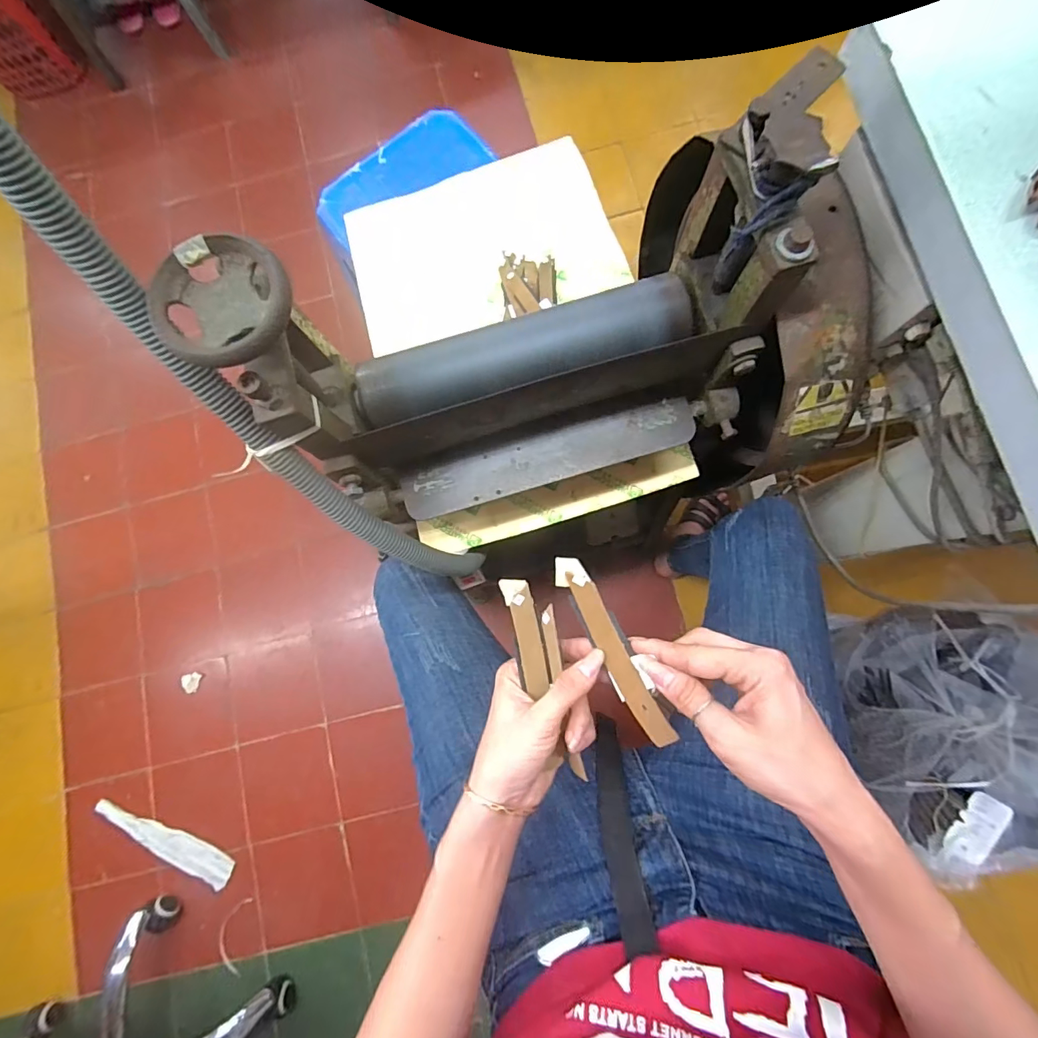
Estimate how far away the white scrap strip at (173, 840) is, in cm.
100.4
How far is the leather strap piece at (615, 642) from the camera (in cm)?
32.1
